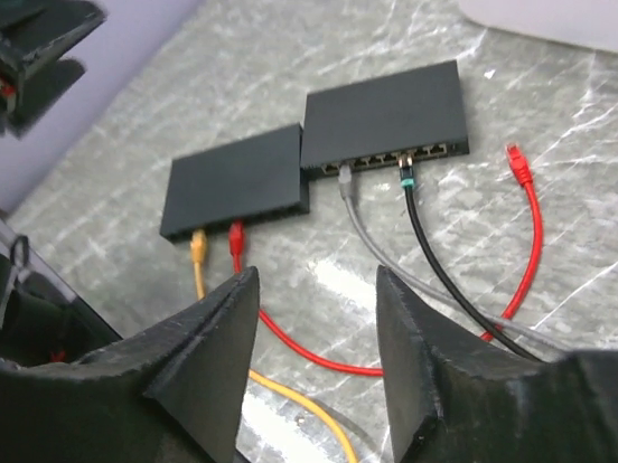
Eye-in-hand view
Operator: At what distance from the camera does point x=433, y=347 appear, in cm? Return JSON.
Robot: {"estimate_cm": 8.2}
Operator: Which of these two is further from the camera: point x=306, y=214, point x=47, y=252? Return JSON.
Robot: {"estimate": "point x=47, y=252"}
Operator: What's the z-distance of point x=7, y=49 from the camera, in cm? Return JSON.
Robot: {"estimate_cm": 26.5}
